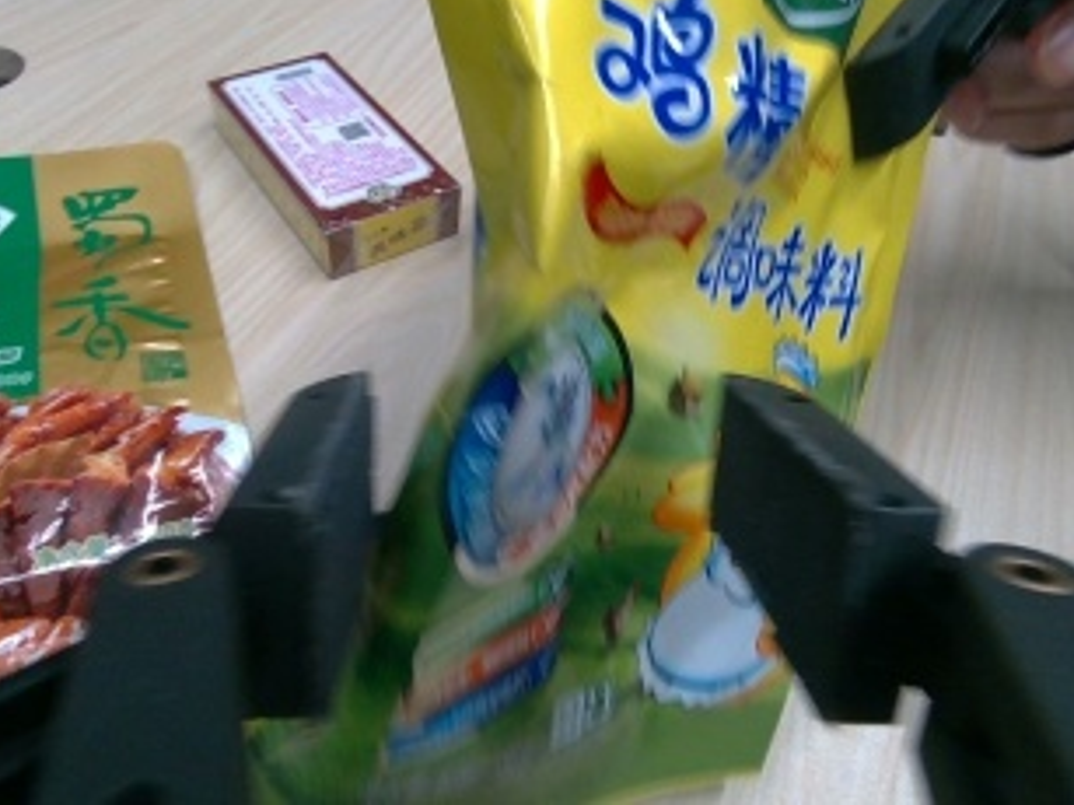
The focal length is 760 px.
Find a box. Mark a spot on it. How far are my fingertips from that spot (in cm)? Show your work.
Where the fingertips would meet: at (544, 435), depth ≈ 11.4 cm
Box: at (351, 183), depth ≈ 29.4 cm
Forward = object depth − fingertip depth = 29.4 − 11.4 = 18.0 cm
Right of the fingertips ≈ -5.9 cm
Down from the fingertips ≈ -8.6 cm
Straight-line distance = √(forward² + right² + down²) = √(18.0² + (-5.9)² + (-8.6)²) = 20.8 cm
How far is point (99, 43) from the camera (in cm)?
39.2
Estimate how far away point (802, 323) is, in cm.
15.4
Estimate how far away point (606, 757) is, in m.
0.151
